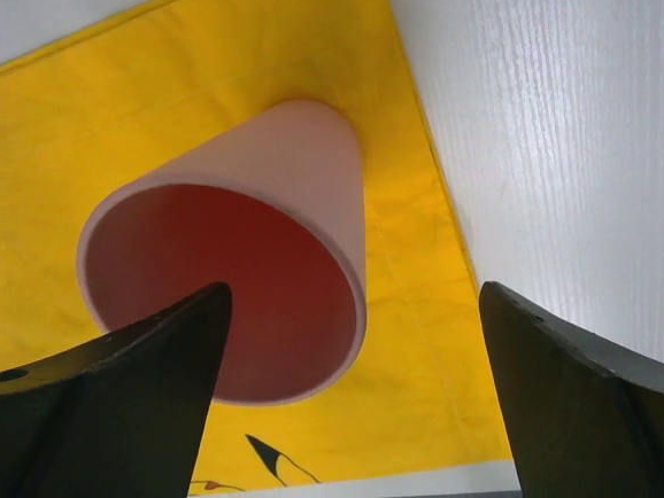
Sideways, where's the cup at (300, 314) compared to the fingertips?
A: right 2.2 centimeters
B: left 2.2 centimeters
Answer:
B
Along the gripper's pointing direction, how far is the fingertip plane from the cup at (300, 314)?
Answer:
0.8 centimeters
